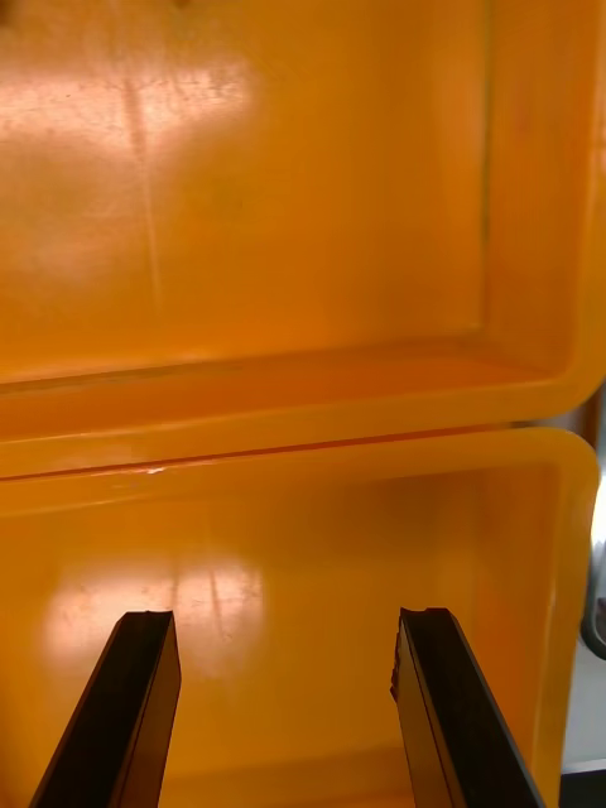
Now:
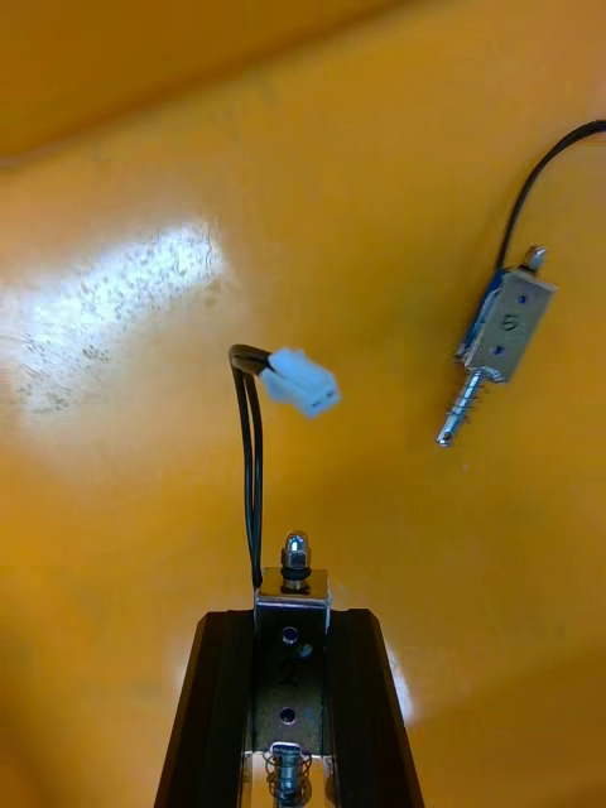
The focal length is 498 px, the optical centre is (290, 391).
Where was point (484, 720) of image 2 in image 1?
[177, 271]
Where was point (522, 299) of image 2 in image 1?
out of view
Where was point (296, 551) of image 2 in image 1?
out of view
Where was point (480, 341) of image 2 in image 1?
out of view
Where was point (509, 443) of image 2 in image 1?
[235, 30]
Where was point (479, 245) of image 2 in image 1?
out of view
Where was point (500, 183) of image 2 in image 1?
out of view
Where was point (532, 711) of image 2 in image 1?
[215, 274]
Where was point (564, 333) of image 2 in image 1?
out of view
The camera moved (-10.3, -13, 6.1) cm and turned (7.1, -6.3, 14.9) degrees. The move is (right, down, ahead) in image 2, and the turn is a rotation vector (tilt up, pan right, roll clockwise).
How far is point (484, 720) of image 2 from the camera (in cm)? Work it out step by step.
Same point in image 1: (177, 271)
Lens distortion: small
Corrected for the turn = (177, 271) rotated by (-7.1, 6.3, -14.9) degrees = (216, 361)
Parallax in y = 361 - 720 = -359 px
Pixels from centre = 361 - 391 = -30 px
Depth = (focal length * move down - pixels from centre * move ahead) / parallax = (498 * (-13) - (-30) * 6.1) / (-359) = (-6474 - (-183)) / (-359) = -6291 / (-359) = 17.5 cm
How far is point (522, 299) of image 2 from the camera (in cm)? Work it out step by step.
Same point in image 1: out of view, so can't triangulate
Estimated depth: about 13.6 cm
